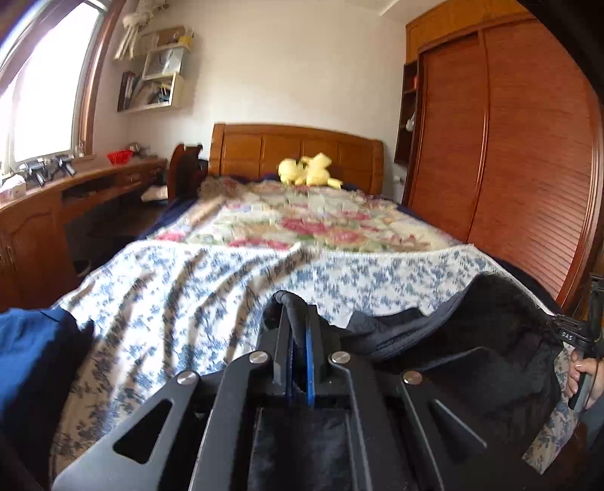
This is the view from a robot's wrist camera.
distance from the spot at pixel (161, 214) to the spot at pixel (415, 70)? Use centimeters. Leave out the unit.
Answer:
225
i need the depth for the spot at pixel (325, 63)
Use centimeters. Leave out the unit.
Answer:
149
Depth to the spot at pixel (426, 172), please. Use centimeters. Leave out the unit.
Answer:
140
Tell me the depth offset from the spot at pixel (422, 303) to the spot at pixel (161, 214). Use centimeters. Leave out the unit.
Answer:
40
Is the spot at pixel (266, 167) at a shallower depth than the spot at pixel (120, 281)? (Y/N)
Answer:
N.
